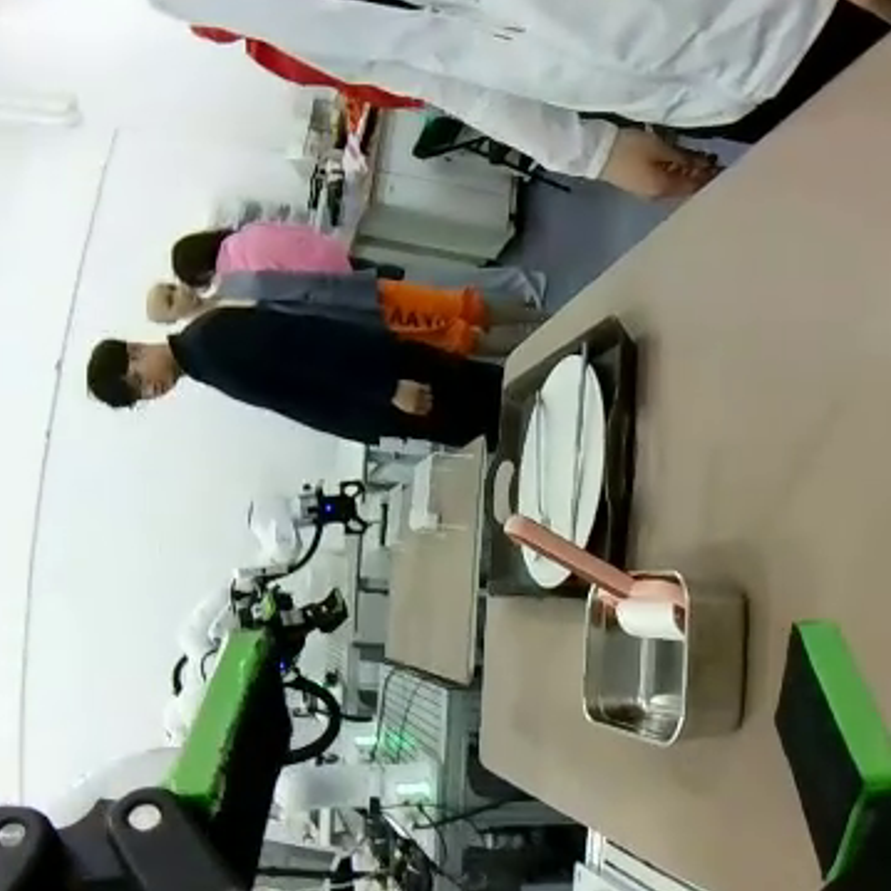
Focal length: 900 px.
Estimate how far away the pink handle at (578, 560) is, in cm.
68.6
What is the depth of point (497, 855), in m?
2.327
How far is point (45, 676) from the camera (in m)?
3.909
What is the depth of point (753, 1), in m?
0.688
